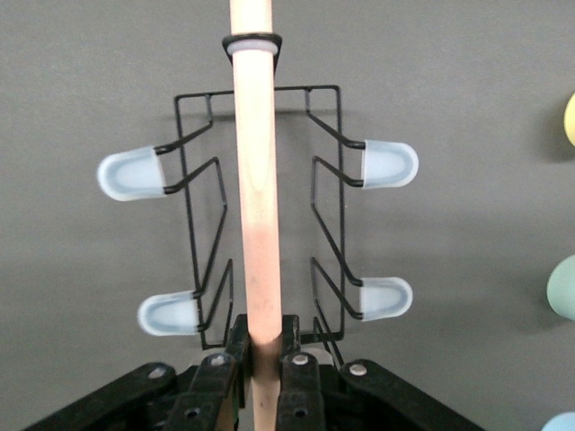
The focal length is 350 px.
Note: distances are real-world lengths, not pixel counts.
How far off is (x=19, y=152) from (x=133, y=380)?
0.987 feet

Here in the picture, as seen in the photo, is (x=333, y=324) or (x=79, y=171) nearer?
(x=79, y=171)

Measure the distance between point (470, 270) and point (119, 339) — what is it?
37.2cm

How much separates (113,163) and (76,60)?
236mm

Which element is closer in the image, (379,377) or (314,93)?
(379,377)

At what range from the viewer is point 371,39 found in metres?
0.328

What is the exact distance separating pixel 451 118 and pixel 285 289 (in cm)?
24.0

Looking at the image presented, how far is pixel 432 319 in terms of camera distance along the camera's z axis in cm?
37.8

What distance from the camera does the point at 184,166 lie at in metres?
0.323

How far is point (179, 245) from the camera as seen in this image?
0.337 metres

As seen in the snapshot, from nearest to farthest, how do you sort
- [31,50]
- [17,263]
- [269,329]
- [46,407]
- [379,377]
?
[379,377] < [269,329] < [31,50] < [17,263] < [46,407]

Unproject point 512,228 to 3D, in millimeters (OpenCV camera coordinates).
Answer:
(240, 10, 373)

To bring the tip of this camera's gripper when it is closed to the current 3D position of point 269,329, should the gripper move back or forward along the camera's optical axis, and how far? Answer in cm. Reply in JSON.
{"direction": "back", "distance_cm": 3.0}

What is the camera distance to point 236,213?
0.338 metres

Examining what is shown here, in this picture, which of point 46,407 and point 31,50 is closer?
point 31,50

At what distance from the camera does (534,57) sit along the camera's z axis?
1.142 feet

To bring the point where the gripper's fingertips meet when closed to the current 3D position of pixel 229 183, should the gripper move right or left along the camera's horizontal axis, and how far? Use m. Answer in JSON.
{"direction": "left", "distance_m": 0.048}

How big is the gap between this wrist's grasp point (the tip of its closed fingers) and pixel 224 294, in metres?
0.192

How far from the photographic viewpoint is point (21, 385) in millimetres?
339

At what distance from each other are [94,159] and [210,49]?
0.478 feet

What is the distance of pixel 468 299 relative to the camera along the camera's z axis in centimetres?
37.9

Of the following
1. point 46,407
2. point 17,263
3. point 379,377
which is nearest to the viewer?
point 379,377

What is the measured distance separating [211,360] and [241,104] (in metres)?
0.088

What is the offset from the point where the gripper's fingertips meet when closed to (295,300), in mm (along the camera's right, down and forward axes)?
(15, 21, 193)

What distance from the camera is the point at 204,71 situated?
1.036ft

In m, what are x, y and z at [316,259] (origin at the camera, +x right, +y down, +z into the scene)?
(0.027, 0.040, 0.354)

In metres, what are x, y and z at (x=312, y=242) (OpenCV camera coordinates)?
(0.022, 0.024, 0.351)
